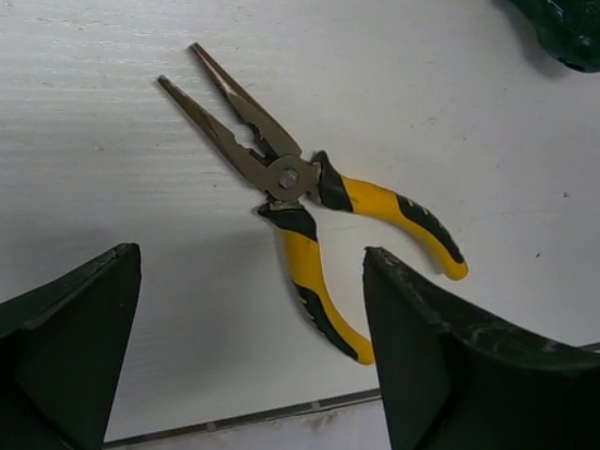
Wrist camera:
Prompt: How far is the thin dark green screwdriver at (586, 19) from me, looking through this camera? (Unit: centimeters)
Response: Around 19.2 centimeters

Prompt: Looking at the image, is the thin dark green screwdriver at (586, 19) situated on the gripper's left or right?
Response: Right

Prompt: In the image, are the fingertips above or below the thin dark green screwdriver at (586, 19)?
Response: Below

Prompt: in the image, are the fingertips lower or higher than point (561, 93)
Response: Lower

